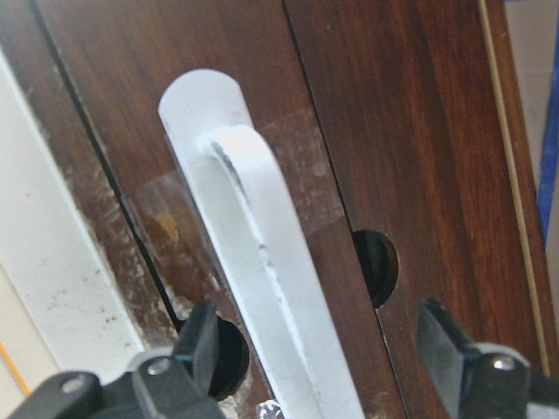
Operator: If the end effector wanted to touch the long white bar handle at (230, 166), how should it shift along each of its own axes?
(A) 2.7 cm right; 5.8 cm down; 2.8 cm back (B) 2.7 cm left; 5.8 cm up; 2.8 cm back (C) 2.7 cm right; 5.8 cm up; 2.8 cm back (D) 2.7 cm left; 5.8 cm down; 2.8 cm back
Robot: (B) 2.7 cm left; 5.8 cm up; 2.8 cm back
